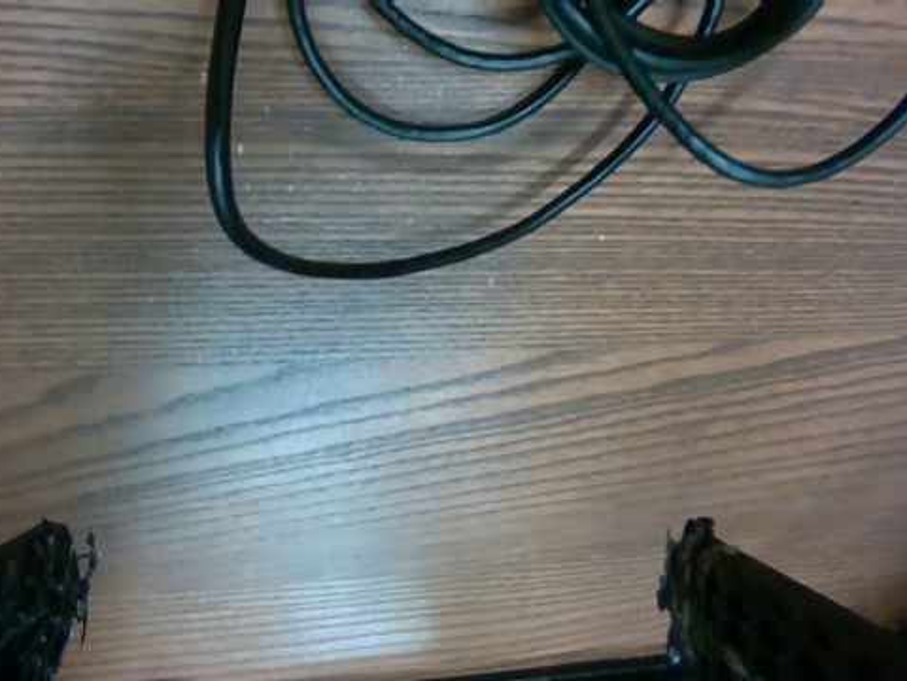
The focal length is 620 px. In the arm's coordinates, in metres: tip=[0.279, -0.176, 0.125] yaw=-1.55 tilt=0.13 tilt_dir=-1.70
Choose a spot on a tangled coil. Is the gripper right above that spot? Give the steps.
Tangled coil: pixel (650, 55)
Going straight down, the gripper lands at: (331, 261)
Error right in the image: about 0.085 m
Error up in the image: about 0.067 m
Image right, in the arm's axes = (cos(yaw), sin(yaw)) = (cos(-1.55), sin(-1.55)) = (0.021, -1.000)
Image up, in the arm's axes = (-sin(yaw), cos(yaw)) = (1.000, 0.021)
Move = error right * image right + error up * image up = 0.085 * (0.021, -1.000) + 0.067 * (1.000, 0.021) = (0.069, -0.084) m
Goal = tip + move = (0.279, -0.176) + (0.069, -0.084) = (0.348, -0.260) m
Length of the move = sqrt(0.069^2 + (-0.084)^2) = 0.109 m
Lined up (within 0.02 m)? 0.109 >= 0.02, so no
